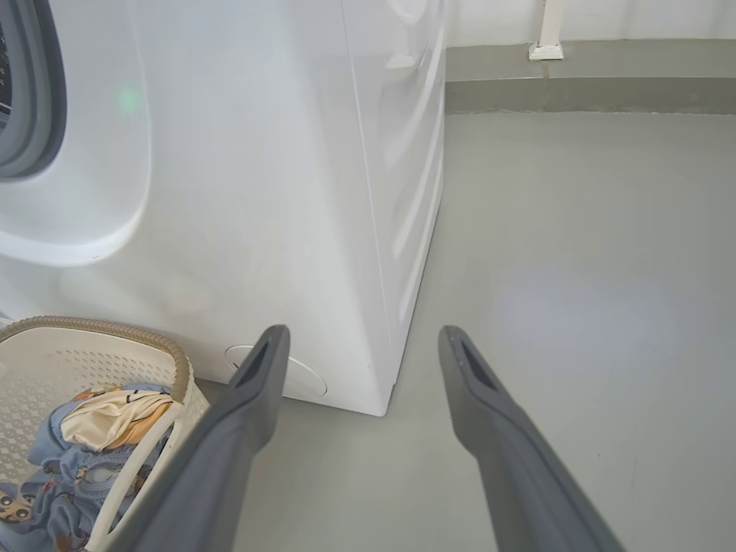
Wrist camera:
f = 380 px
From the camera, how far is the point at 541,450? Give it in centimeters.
6.9 centimeters
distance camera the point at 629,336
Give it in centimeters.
43.8 centimeters
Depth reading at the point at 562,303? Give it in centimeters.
48.0 centimeters
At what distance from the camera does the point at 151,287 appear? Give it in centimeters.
30.6 centimeters
